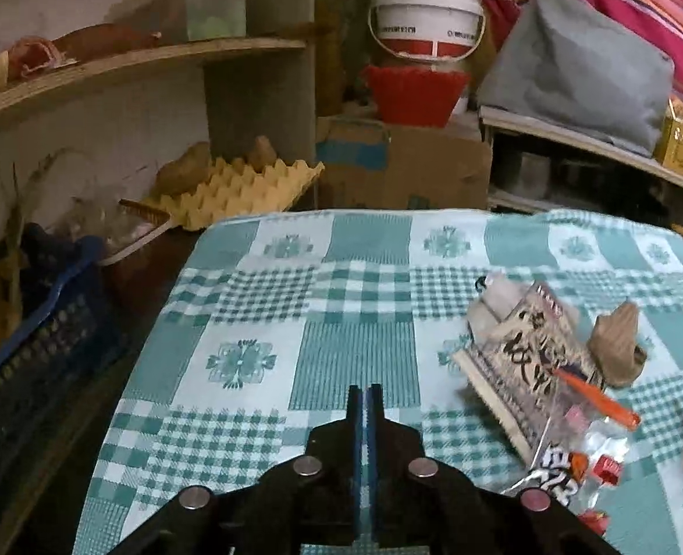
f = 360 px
please estimate depth for the point at (474, 55)
Use m. 0.812
From the camera, how far is the point at (573, 408) in m? 0.143
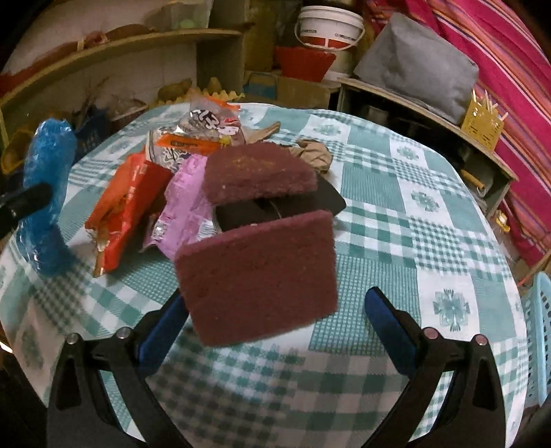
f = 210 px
please estimate depth for the point at (251, 209)
Use m. 0.124
From the camera, how far is the point at (231, 305) in m? 0.101
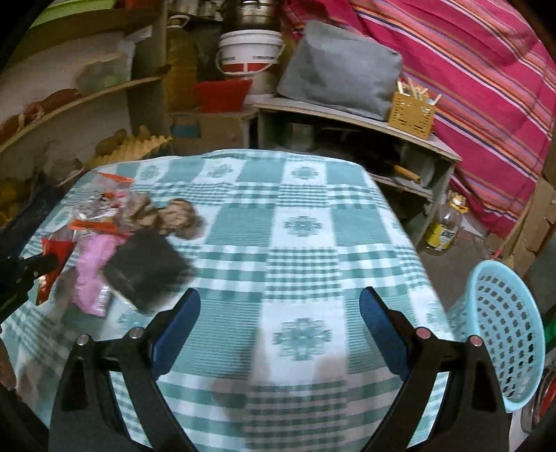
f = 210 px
please estimate depth for the point at (361, 373)
Use m. 0.139
From the camera, how far is the point at (297, 279) in m? 0.216
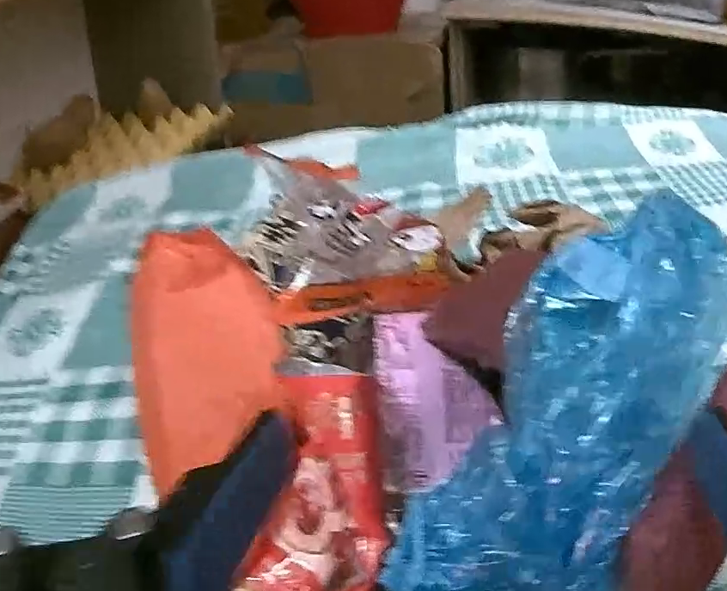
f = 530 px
please estimate depth for the point at (285, 564)
Use m. 0.128
From the camera, how far is the point at (647, 366) in m? 0.094
